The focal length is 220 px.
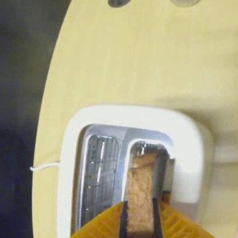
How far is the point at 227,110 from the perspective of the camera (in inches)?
10.82

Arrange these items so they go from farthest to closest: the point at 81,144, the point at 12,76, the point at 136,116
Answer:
the point at 12,76 > the point at 81,144 > the point at 136,116

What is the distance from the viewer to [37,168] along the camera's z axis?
1.366ft

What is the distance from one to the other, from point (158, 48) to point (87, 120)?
0.765 feet

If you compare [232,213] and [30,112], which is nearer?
[232,213]

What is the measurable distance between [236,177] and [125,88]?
0.230m

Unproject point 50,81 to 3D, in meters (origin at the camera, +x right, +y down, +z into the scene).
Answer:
(-0.145, -0.089, 0.438)

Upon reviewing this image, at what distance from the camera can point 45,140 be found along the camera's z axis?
0.417 metres

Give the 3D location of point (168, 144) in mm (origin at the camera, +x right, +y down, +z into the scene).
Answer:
(33, 20, 146)

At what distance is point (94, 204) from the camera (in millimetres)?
177

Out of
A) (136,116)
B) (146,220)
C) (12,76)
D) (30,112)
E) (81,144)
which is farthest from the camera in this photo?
(30,112)

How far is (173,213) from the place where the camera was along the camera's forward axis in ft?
0.392

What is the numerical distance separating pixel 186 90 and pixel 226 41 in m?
0.114

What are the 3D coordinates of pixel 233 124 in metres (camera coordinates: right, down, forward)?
(0.155, 0.008, 0.268)

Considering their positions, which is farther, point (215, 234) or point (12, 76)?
point (12, 76)

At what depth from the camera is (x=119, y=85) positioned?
36.1 cm

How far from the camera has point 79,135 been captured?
0.567 feet

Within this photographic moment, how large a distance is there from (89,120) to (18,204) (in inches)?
23.95

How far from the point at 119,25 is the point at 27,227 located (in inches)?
29.34

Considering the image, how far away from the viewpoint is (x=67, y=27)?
1.492ft

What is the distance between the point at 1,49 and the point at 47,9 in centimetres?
20.5

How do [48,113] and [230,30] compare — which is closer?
[230,30]

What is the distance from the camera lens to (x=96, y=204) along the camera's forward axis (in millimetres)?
177
